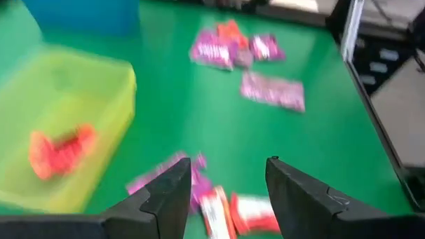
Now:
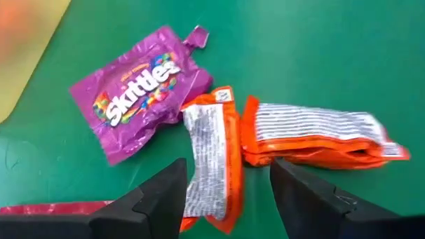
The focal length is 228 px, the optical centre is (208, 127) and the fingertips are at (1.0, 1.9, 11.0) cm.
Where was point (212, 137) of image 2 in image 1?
[217, 216]
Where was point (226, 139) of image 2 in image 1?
[224, 217]
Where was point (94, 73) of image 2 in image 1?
[140, 177]
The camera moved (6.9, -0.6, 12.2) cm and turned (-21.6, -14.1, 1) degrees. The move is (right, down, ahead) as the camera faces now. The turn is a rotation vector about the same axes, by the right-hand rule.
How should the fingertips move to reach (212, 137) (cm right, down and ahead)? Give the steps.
Match in image 1: (217, 216)
Lens distortion: small
Corrected for the turn = (217, 216) rotated by (21.6, 14.1, -1) degrees = (274, 126)
Disparity in x = 274 − 212 = 62 px
Pixels from centre = 274 − 208 = 66 px
Depth = (focal length × move right − pixels from centre × move ahead) / disparity = (228 × 6.9 − 66 × 12.2) / 62 = (1573.2 − 805.2) / 62 = 768 / 62 = 12.4 cm
Right of the camera = (x − centre x) × depth / focal length = (212 − 208) × 12.4 / 228 = 0.2 cm
Down from the camera = (y − centre y) × depth / focal length = (137 − 127) × 12.4 / 228 = 0.5 cm
From the fingertips = (right, down, depth) − fingertips = (0.2, 0.5, 12.4) − (1.0, 1.9, 11.0) = (-0.8, -1.4, 1.4) cm
Is that point where the fingertips would close? no
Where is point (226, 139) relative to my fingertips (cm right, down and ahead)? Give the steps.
Match in image 1: (224, 217)
Lens distortion: small
Corrected for the turn = (224, 217) rotated by (21.6, 14.1, -1) degrees = (281, 128)
Disparity in x = 281 − 226 = 55 px
Pixels from centre = 281 − 208 = 73 px
Depth = (focal length × move right − pixels from centre × move ahead) / disparity = (228 × 6.9 − 73 × 12.2) / 55 = (1573.2 − 890.6) / 55 = 682.6 / 55 = 12.4 cm
Right of the camera = (x − centre x) × depth / focal length = (226 − 208) × 12.4 / 228 = 1.0 cm
Down from the camera = (y − centre y) × depth / focal length = (139 − 127) × 12.4 / 228 = 0.7 cm
From the fingertips = (right, down, depth) − fingertips = (1.0, 0.7, 12.4) − (1.0, 1.9, 11.0) = (0.0, -1.2, 1.4) cm
Is that point where the fingertips would close? no
